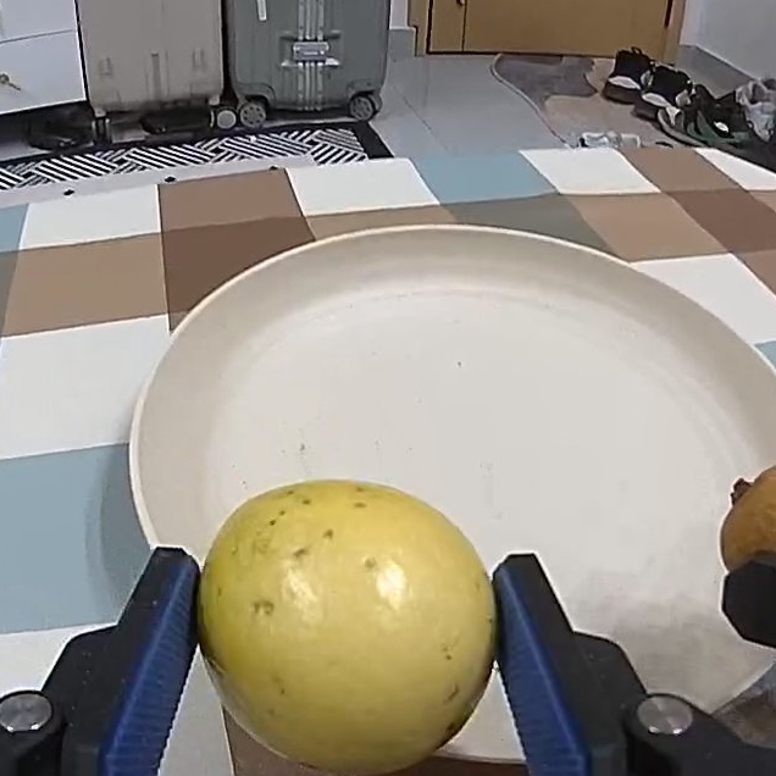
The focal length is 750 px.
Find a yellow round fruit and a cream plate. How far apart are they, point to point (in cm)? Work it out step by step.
Yellow round fruit: pixel (348, 608), depth ~ 9.9 cm
Cream plate: pixel (531, 387), depth ~ 24.3 cm
Offset in the image plane ~ 6.7 cm
Depth offset = 24.3 - 9.9 = 14.4 cm
Distance = sqrt(offset in the image plane**2 + depth offset**2) = sqrt(6.7**2 + 14.4**2) = 15.9 cm
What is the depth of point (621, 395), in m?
0.240
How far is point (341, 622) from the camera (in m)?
0.098
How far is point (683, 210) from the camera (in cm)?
36.1
